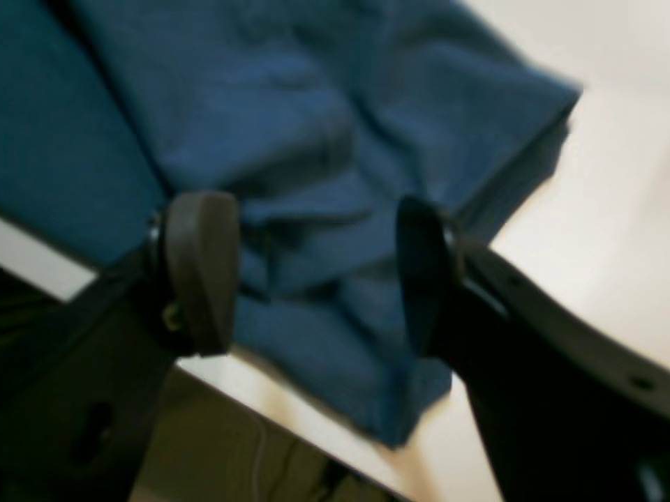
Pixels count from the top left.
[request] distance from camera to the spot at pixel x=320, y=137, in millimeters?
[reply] Around 186 mm.
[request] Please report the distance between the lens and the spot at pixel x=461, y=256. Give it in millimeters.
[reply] About 85 mm from the camera.
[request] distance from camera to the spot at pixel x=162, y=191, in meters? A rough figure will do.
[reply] About 0.18 m.
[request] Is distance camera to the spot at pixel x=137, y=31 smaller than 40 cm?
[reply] Yep
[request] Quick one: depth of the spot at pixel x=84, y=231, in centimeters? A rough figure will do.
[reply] It's 16 cm away.
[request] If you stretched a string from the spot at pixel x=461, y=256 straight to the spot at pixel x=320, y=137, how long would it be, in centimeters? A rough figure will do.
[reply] 12 cm
